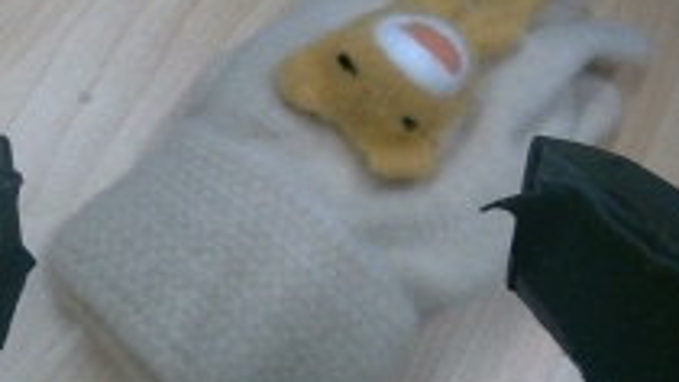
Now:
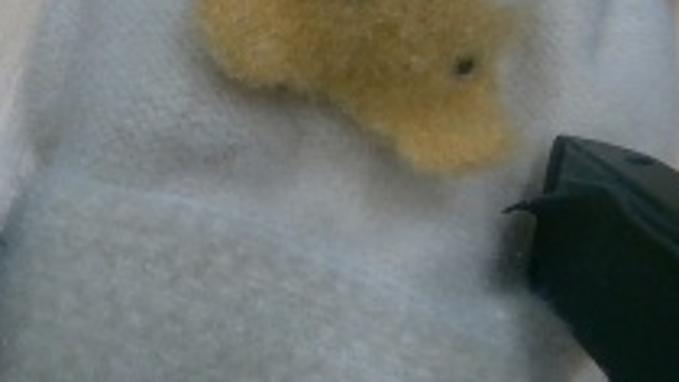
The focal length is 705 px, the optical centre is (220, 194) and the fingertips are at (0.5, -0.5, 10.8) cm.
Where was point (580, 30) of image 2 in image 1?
[510, 128]
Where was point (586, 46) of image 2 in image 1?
[513, 138]
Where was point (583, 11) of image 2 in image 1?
[516, 119]
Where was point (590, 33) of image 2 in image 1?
[517, 132]
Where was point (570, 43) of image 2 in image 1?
[500, 133]
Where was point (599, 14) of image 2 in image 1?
[528, 126]
